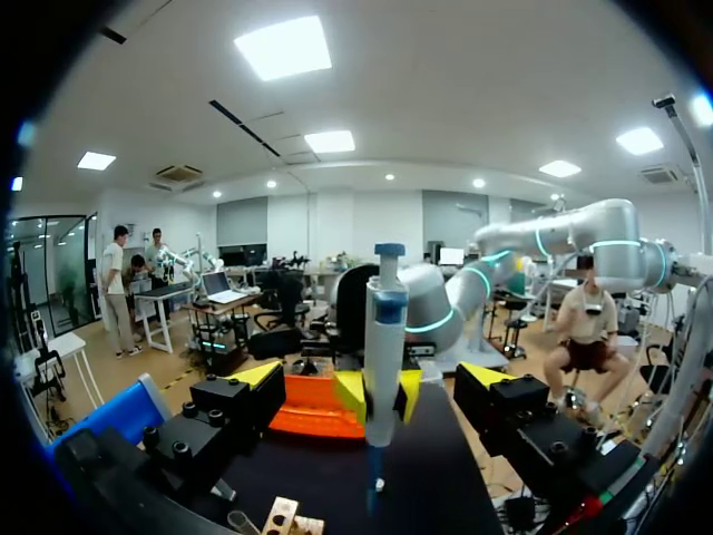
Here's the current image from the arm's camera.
distance camera the point at x=528, y=211 5.01 meters
distance camera the point at x=375, y=443 0.15 meters
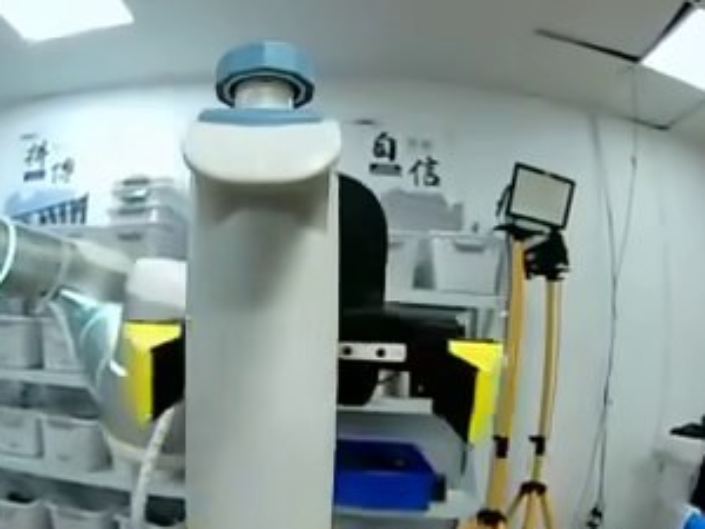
distance camera the point at x=478, y=473 2.21 meters
distance camera the point at x=628, y=353 2.44 meters
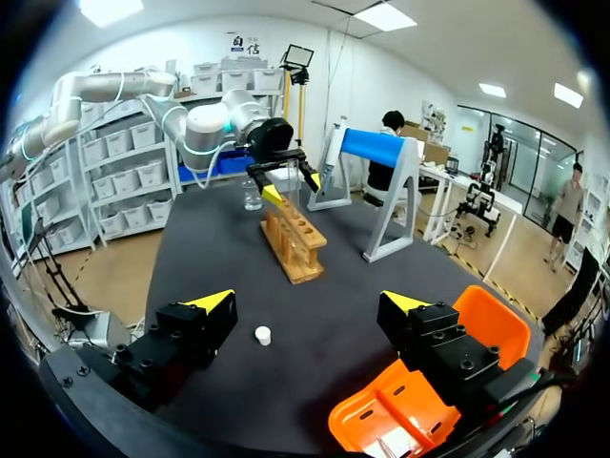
distance camera the point at x=329, y=249 0.47 meters
distance camera the point at x=163, y=268 0.37 meters
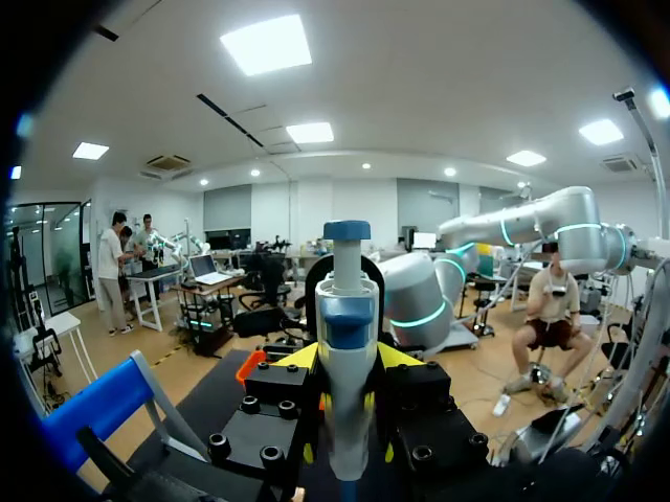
distance camera the point at x=343, y=173 4.81 meters
distance camera the point at x=499, y=146 2.60 meters
